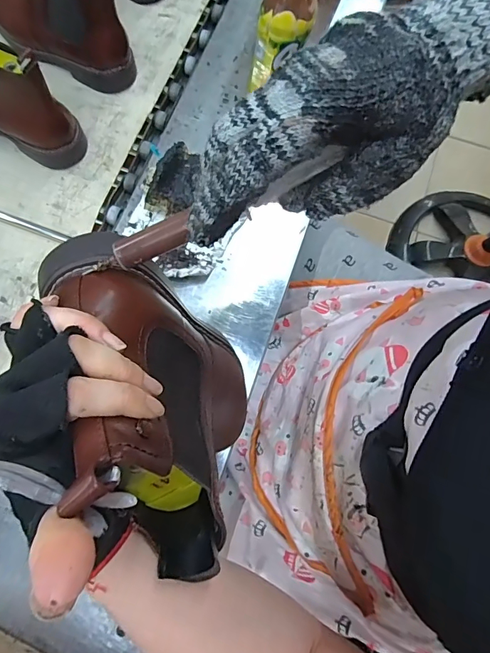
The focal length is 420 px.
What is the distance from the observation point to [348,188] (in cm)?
20.9

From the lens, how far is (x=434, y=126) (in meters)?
0.195

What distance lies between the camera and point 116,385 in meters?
0.187

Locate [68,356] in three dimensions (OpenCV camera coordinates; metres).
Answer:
(-0.078, 0.012, 0.178)

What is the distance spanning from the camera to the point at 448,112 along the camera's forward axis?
0.197 meters

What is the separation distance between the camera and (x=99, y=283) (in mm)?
237

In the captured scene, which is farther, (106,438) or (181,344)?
(181,344)

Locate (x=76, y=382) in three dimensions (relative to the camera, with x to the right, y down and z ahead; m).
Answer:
(-0.073, 0.023, 0.177)

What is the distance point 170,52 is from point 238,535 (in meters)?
0.677

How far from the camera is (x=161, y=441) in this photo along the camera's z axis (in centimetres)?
19.8

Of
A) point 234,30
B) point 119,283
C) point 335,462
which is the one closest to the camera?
point 119,283

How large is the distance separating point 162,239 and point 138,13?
24.20 inches

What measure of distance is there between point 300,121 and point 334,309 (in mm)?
352

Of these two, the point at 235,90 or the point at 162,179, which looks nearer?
the point at 162,179

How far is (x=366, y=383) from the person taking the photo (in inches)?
14.59

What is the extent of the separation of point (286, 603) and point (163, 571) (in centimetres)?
11.6

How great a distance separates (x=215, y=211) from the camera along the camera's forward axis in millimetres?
198

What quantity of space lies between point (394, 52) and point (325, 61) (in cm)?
3.0

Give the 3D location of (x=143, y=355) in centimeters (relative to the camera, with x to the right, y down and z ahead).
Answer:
(-5.8, 1.5, 23.3)

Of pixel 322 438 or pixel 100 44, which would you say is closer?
pixel 322 438

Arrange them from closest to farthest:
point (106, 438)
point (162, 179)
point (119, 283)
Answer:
point (106, 438)
point (119, 283)
point (162, 179)

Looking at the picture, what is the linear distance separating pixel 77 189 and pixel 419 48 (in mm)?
485

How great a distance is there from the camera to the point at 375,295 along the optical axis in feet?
1.592
